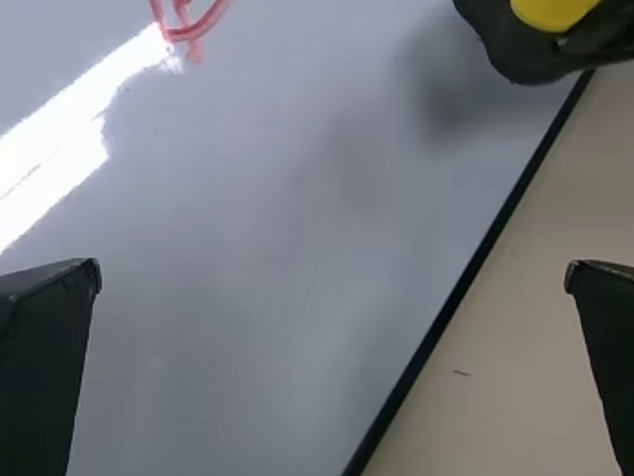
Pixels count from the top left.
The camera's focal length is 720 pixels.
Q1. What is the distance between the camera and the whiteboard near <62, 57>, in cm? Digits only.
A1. 15.5

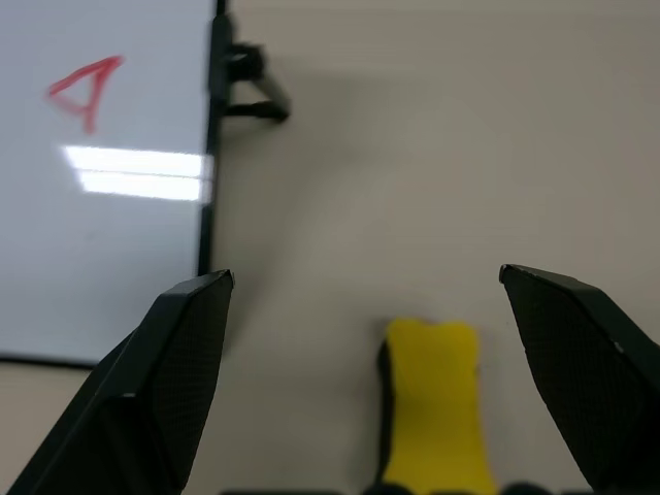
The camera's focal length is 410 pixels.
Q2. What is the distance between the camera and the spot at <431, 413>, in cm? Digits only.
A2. 16.2

